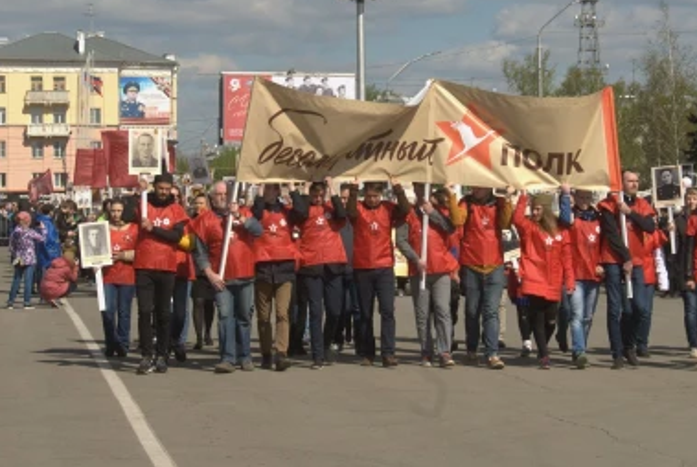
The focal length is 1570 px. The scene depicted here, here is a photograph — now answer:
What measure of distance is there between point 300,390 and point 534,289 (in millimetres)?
3075

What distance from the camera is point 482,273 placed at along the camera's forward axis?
15.7 meters

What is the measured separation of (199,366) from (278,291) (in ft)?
3.94

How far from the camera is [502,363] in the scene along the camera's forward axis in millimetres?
15983

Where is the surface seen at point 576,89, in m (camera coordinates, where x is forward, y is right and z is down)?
(78.71, 11.50, -7.28)

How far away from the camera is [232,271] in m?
15.3

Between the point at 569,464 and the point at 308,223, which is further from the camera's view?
the point at 308,223

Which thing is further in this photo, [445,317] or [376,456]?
[445,317]

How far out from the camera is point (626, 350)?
16.2 metres

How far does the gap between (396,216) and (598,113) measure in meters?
2.31

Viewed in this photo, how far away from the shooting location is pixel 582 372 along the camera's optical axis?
607 inches

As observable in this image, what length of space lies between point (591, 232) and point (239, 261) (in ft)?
11.7

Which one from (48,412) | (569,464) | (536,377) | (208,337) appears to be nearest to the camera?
(569,464)

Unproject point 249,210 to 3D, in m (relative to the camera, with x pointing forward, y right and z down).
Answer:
(15.69, -0.99, -0.23)

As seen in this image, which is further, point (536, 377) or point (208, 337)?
point (208, 337)

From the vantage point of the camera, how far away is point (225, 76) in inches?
2921

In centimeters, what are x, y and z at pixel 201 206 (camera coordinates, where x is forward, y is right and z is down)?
(1614, -151, -27)

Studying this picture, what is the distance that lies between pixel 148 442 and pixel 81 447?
474mm

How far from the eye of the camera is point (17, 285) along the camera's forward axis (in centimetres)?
2622

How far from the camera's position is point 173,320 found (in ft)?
53.1

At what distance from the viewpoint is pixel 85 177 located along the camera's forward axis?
3474 cm

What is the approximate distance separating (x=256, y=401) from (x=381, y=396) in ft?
3.66

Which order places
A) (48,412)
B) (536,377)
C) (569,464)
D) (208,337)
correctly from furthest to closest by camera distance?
(208,337) > (536,377) > (48,412) > (569,464)
